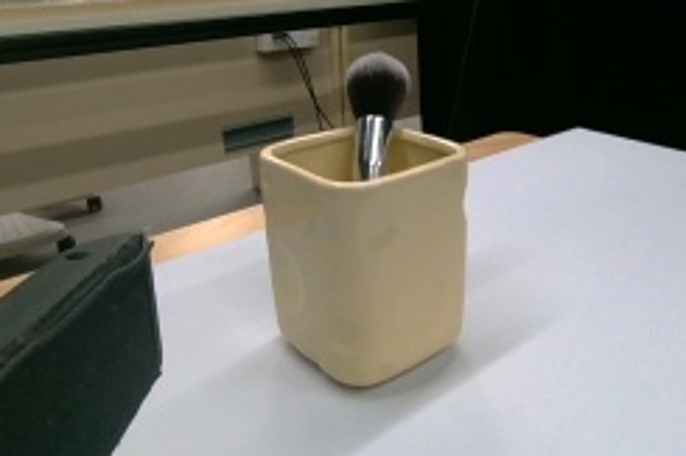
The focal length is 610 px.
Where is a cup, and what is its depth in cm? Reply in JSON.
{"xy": [365, 236], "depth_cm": 25.7}
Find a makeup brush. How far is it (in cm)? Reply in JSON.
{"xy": [379, 76], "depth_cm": 31.3}
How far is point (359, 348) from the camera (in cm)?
28.0
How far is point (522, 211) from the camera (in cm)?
50.6
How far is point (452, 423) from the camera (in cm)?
27.6
